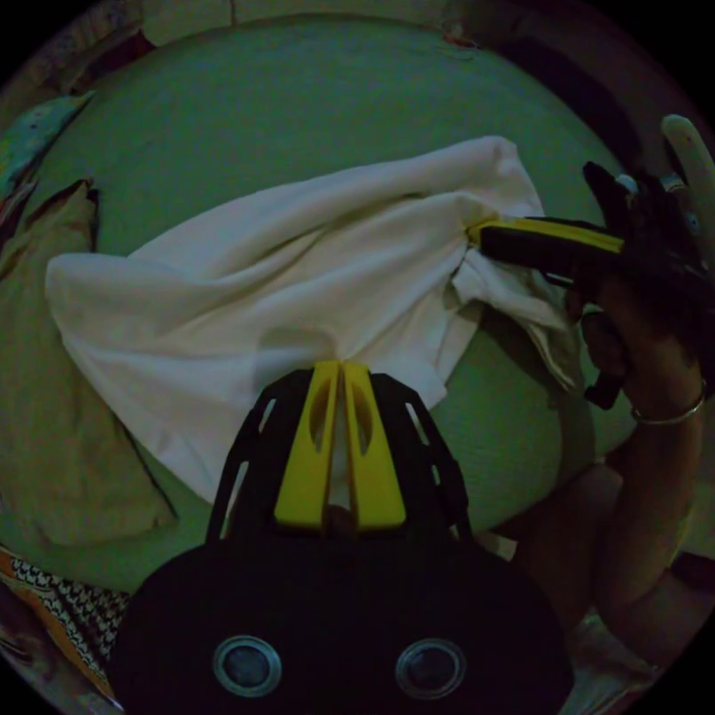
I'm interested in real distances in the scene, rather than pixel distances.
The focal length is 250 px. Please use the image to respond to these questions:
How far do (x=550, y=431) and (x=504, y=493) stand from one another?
0.491 feet

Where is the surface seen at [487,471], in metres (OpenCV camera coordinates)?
(0.226, 0.190, 0.366)

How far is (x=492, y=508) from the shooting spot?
37.3 cm

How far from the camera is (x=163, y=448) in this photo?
25.7 cm

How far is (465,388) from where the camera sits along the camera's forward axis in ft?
1.167

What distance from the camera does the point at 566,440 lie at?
1.296 ft

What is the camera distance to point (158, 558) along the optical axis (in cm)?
26.0

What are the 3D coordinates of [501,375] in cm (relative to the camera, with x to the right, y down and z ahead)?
(23.0, 2.4, 36.0)

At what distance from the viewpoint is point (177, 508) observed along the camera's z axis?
0.925 ft

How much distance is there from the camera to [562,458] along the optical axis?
396 millimetres

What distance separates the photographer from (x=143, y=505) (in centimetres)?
25.5

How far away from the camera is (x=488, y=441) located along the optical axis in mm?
364

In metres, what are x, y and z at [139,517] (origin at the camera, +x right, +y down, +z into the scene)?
(-0.348, 0.247, 0.246)
